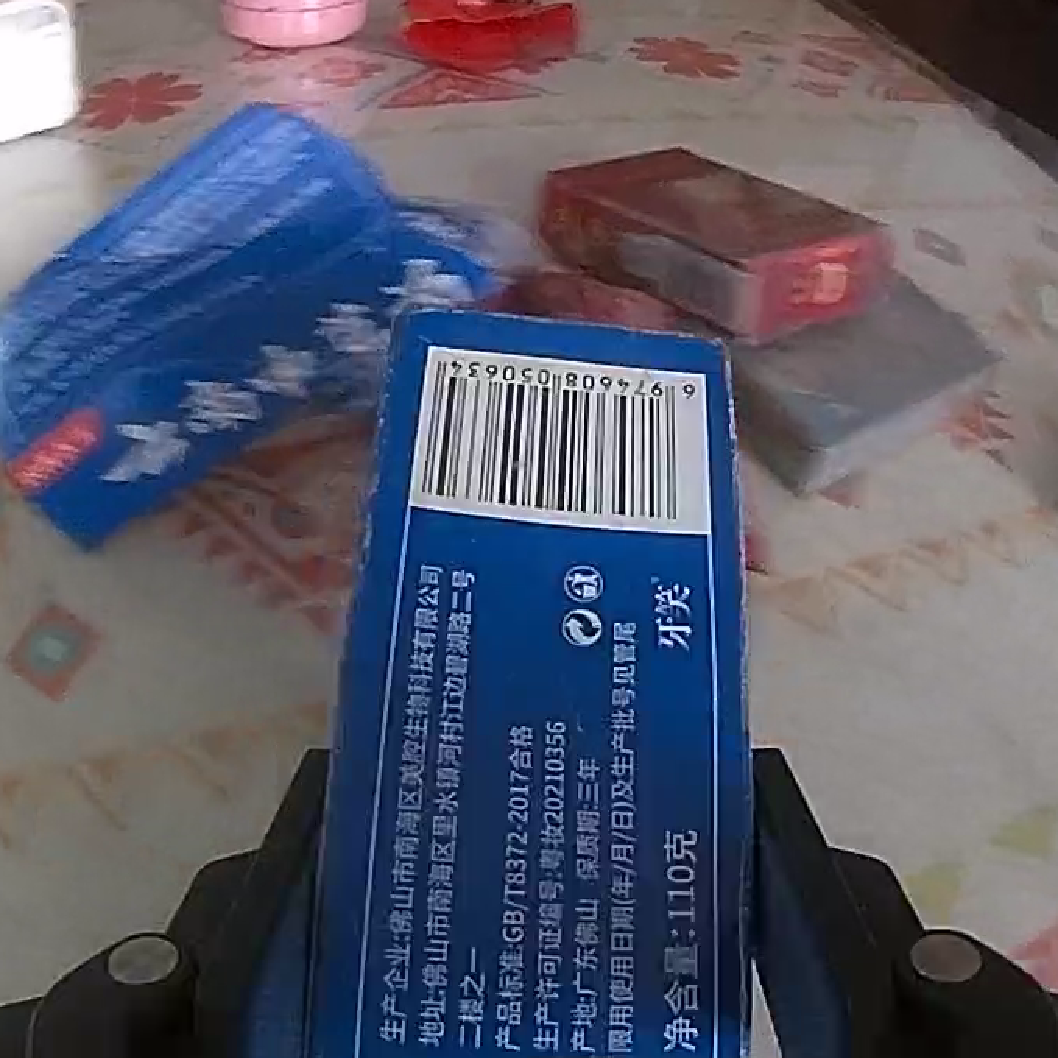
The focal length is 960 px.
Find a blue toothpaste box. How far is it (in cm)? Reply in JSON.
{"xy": [538, 793], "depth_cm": 9.8}
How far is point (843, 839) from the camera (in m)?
0.17
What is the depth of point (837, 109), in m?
0.40
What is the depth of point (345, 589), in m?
0.20
